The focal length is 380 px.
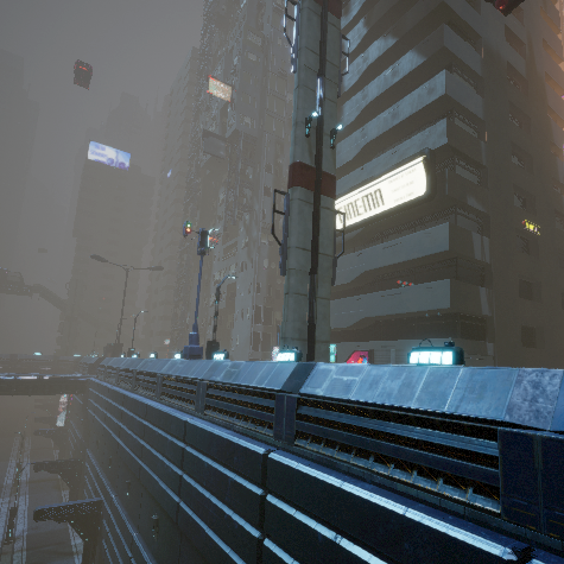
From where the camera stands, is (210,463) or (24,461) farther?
(24,461)

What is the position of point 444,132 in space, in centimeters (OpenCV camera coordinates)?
(891, -812, 2045)

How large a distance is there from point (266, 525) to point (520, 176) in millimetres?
25938

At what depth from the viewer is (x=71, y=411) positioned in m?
52.7

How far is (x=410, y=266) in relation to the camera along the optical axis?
73.5 feet

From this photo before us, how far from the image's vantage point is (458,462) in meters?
5.29

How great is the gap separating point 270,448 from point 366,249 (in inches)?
676

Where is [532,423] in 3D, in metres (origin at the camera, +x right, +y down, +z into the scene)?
(3.39, 1.91, 4.78)

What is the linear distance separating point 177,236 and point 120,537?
64.4 meters

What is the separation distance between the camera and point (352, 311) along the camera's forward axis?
2455 centimetres

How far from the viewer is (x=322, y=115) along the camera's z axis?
1664 cm

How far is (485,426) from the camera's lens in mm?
5040

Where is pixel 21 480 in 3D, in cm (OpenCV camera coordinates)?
(-2938, 2266, 4473)

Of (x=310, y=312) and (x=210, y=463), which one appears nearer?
(x=210, y=463)

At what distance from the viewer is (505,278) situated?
2146 cm

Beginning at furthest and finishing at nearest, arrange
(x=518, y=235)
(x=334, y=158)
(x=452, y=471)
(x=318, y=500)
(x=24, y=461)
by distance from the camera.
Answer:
(x=24, y=461) → (x=518, y=235) → (x=334, y=158) → (x=318, y=500) → (x=452, y=471)

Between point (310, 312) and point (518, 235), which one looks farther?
point (518, 235)

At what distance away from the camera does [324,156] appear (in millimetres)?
16532

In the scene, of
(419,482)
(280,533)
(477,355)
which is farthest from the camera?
(477,355)

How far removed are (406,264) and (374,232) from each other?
432 cm

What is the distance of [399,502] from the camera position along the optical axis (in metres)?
5.71

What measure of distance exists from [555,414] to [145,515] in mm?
18304

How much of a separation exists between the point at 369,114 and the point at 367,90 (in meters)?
1.52
